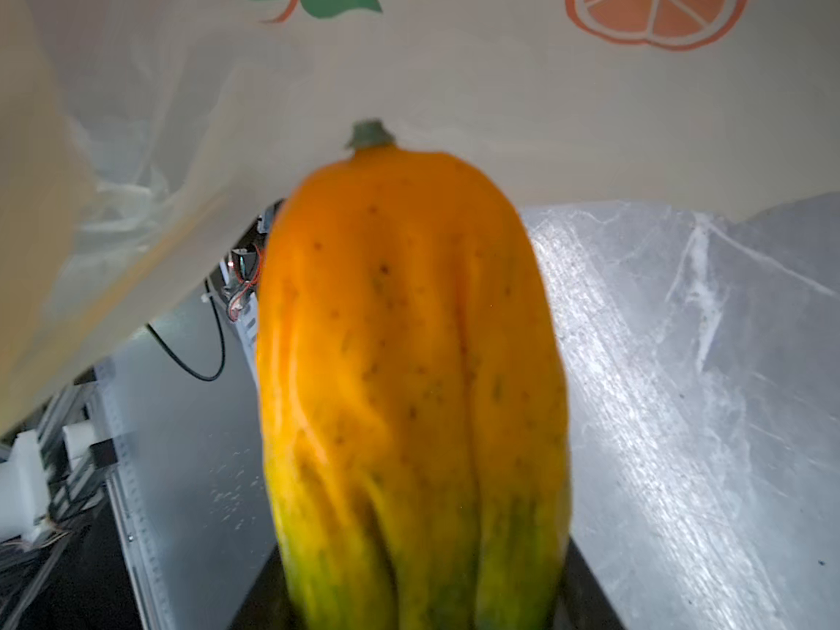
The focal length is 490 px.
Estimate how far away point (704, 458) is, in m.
0.187
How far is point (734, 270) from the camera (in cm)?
17.5
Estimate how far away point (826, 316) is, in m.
0.160
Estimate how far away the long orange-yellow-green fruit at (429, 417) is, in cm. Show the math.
Physical span ≈ 4.2 cm
Opposite edges: (263, 430), (566, 407)
Apparent span = √((566 - 263)² + (430 - 407)²) = 304 px
Depth = focal length × physical span / apparent span = 490 × 4.2 / 304 = 6.8 cm
